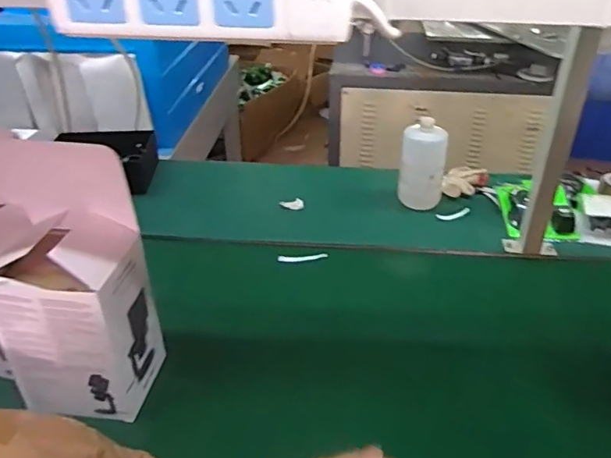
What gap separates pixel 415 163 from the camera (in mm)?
1109

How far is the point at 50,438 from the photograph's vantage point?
1.903 ft

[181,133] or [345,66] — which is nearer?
[181,133]

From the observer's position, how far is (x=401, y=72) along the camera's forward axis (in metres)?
2.115

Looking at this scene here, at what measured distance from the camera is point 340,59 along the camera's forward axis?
2.166 metres

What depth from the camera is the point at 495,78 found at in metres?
2.044

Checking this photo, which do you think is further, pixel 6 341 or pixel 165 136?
pixel 165 136

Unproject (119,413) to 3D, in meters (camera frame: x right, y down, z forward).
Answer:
(-0.243, 0.239, 0.721)

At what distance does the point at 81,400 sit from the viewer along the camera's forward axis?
73.0 cm

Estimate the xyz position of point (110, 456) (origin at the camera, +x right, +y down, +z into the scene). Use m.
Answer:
(-0.213, 0.247, 0.611)

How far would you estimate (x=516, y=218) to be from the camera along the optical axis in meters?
1.102

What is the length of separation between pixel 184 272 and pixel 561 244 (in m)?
0.744

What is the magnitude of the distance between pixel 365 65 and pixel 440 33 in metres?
0.336

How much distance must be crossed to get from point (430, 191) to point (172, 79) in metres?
1.014

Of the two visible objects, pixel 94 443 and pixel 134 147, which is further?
pixel 134 147

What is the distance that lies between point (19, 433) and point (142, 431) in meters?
0.291

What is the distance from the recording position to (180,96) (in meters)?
1.778

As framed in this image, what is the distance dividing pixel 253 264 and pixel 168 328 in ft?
0.645

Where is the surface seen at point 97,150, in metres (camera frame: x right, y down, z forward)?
(-0.251, -0.099, 0.632)

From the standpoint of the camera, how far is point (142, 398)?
758 mm

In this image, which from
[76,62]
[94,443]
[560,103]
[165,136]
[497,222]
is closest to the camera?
[94,443]

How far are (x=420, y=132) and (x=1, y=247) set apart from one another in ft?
2.619

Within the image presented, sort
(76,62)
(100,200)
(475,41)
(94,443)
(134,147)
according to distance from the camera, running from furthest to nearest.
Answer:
(475,41) → (76,62) → (134,147) → (100,200) → (94,443)
